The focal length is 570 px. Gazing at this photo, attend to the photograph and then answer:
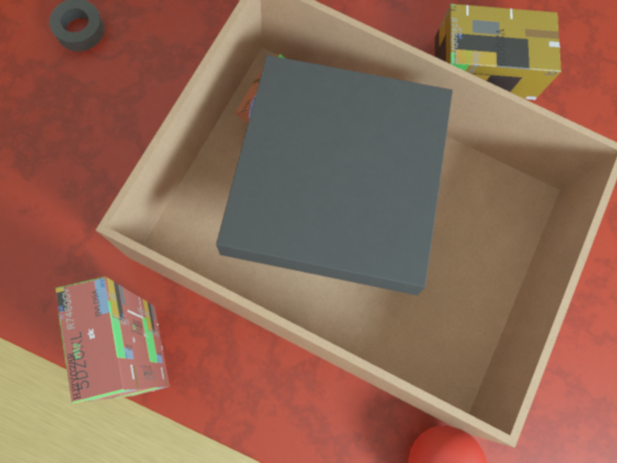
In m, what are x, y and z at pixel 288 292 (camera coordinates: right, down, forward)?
(-0.021, 0.065, 0.611)

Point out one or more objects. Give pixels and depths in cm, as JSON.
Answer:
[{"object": "box", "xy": [501, 46], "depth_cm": 62.9}]

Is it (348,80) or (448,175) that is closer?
(348,80)

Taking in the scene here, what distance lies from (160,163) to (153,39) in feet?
0.707

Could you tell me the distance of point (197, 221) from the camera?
62.4cm

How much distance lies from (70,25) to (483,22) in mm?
481

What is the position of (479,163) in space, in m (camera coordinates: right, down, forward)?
(0.198, -0.079, 0.661)

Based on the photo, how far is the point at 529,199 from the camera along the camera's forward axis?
654 millimetres

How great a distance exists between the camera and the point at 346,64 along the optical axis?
631 millimetres

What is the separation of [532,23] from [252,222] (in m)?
0.398

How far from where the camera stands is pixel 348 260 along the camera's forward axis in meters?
0.493

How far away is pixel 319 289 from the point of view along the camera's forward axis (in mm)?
613

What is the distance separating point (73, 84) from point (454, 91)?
0.430 metres

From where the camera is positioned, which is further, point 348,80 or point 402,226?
point 348,80

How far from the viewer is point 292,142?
52.8cm

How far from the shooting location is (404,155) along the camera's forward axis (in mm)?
527

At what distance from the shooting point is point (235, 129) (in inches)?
25.75
